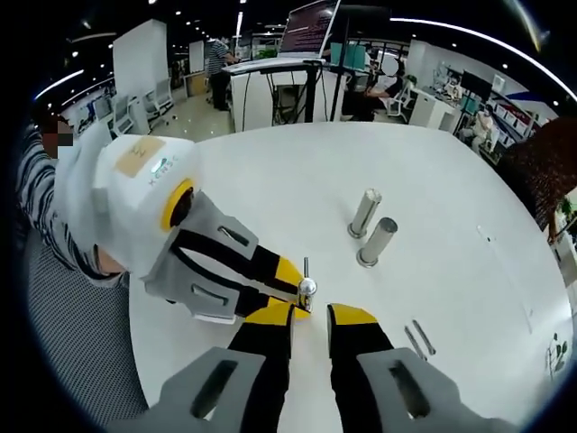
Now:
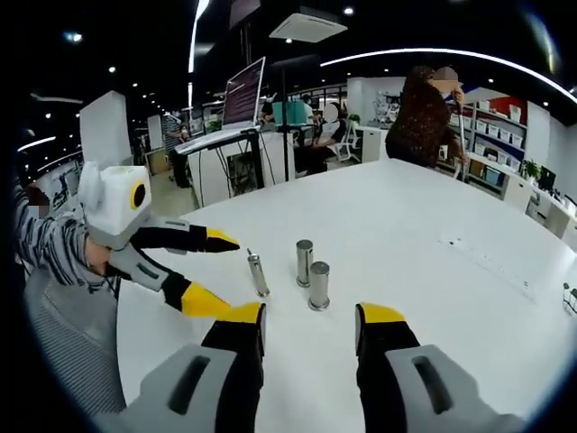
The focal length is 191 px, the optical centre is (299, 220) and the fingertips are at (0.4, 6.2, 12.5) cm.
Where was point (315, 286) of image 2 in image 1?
[373, 241]
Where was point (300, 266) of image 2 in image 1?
[359, 215]
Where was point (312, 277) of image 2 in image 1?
[374, 231]
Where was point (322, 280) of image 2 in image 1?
[384, 237]
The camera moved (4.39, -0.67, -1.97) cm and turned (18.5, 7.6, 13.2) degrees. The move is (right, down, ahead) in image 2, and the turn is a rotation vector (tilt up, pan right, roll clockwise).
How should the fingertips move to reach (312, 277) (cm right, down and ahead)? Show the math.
Match in image 1: (374, 231)
Lens distortion: too large to triangulate
Depth ≈ 18.8 cm
Right of the camera ≈ 1.3 cm
Down from the camera ≈ 5.8 cm
From the fingertips = (right, down, depth) - fingertips = (1.3, 5.8, 18.8) - (0.4, 6.2, 12.5) = (0.9, -0.4, 6.3) cm
Would the fingertips close on that exact spot? no
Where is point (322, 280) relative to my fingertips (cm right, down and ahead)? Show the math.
Match in image 1: (384, 237)
Lens distortion: too large to triangulate
Depth ≈ 18.4 cm
Right of the camera ≈ 2.3 cm
Down from the camera ≈ 6.0 cm
From the fingertips = (right, down, depth) - fingertips = (2.3, 6.0, 18.4) - (0.4, 6.2, 12.5) = (1.9, -0.2, 5.9) cm
Would the fingertips close on that exact spot? no
